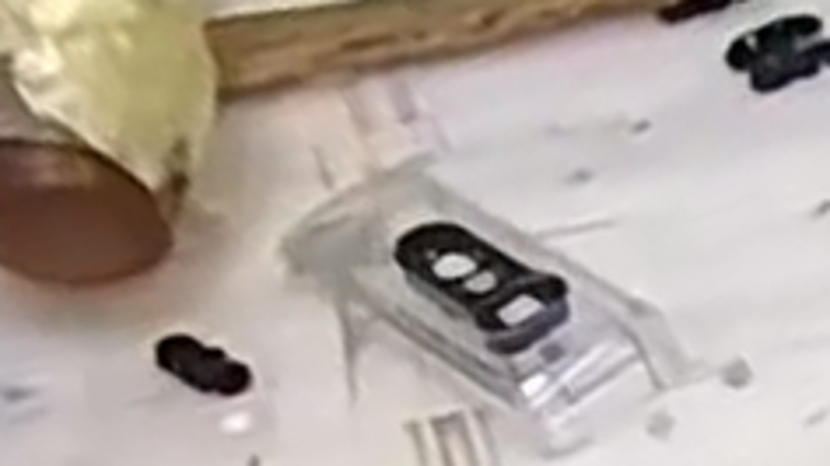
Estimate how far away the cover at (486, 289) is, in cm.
55.4
